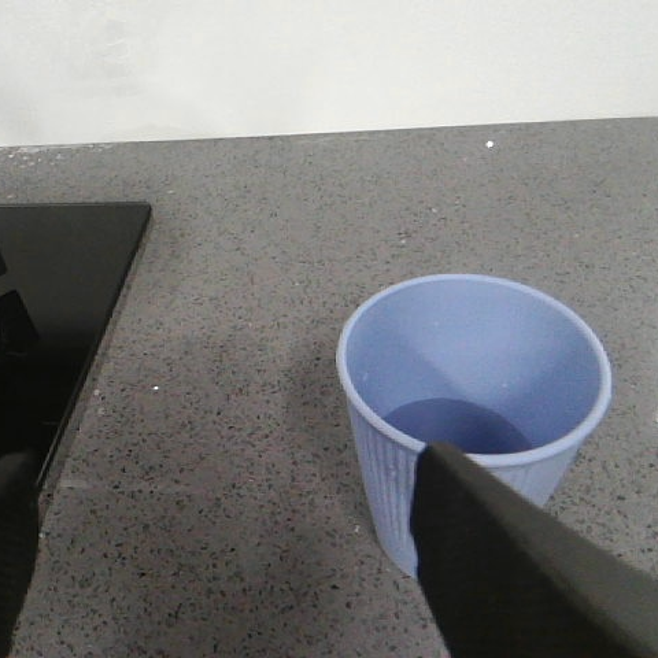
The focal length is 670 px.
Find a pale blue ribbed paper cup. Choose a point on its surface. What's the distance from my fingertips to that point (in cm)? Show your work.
Where the fingertips would meet: pixel (234, 497), depth ≈ 11.7 cm
Pale blue ribbed paper cup: pixel (461, 342), depth ≈ 25.9 cm
Ahead = object depth − fingertip depth = 25.9 − 11.7 = 14.2 cm
Right of the fingertips ≈ 8.8 cm
Down from the fingertips ≈ -2.1 cm
Distance = √(ahead² + right² + down²) = √(14.2² + 8.8² + (-2.1)²) = 16.8 cm
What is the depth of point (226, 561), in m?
0.286
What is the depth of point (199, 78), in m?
0.512
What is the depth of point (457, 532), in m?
0.097
